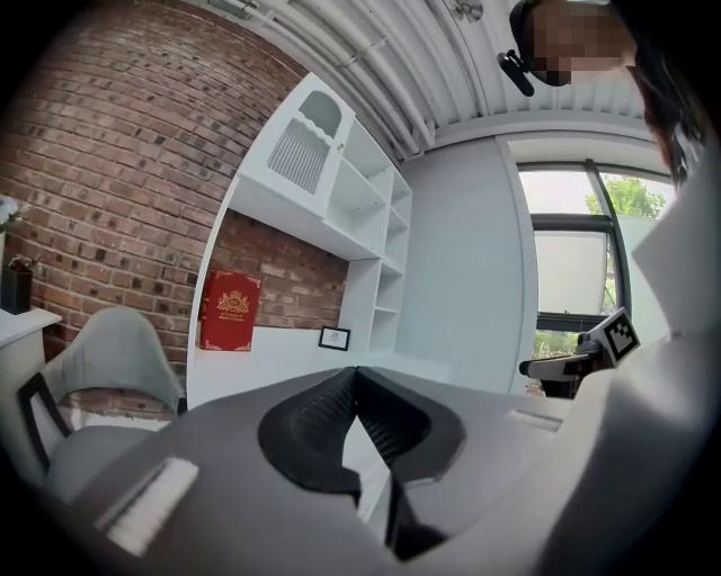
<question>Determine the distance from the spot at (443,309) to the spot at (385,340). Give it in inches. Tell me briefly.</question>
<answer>Roughly 18.3 inches.</answer>
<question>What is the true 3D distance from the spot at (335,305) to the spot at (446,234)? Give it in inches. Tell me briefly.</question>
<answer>Roughly 39.4 inches.</answer>
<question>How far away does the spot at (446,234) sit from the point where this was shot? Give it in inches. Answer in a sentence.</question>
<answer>I'd estimate 47.5 inches.</answer>
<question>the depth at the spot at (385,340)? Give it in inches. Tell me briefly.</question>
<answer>40.9 inches or so.</answer>
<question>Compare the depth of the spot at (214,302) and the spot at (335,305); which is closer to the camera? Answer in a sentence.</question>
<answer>That's the spot at (214,302).</answer>
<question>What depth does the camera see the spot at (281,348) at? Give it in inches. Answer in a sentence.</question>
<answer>That's 26.7 inches.</answer>
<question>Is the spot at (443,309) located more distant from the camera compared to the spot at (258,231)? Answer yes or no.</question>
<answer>Yes</answer>
